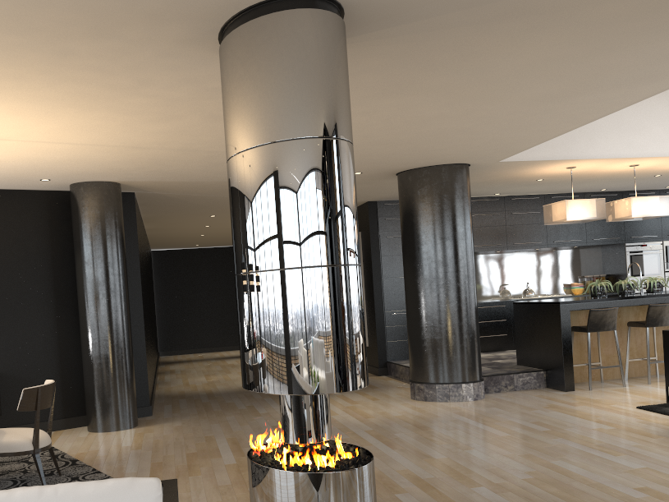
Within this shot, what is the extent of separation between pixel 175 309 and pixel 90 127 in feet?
44.1

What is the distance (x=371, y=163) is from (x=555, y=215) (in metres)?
2.73

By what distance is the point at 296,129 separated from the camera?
339cm

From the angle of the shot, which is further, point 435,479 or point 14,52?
point 435,479

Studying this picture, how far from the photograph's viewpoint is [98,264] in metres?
7.84

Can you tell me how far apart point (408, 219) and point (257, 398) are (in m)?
3.16

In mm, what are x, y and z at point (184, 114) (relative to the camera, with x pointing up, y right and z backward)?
(997, -1106, -5401)

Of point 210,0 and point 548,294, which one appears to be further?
point 548,294

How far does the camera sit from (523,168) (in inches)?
360

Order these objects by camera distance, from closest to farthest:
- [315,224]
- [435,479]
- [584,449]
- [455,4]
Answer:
[315,224] → [455,4] → [435,479] → [584,449]

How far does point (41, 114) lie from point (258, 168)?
241cm

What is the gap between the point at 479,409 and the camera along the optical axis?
7.69 m

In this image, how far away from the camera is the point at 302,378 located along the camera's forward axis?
3.34 meters

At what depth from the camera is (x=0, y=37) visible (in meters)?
3.66

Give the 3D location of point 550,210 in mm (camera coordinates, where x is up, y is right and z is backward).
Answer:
(505, 2751, -9364)

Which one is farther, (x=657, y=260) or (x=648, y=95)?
(x=657, y=260)

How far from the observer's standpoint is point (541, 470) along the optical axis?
507 cm

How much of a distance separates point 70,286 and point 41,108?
3.76 m

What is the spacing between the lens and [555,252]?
12804 mm

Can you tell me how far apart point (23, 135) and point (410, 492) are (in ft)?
13.0

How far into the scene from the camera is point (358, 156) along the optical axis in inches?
298

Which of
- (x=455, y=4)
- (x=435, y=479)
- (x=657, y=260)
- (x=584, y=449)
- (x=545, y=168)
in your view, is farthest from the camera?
(x=657, y=260)

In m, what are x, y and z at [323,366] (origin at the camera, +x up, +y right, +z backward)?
(-0.54, -0.05, -3.32)
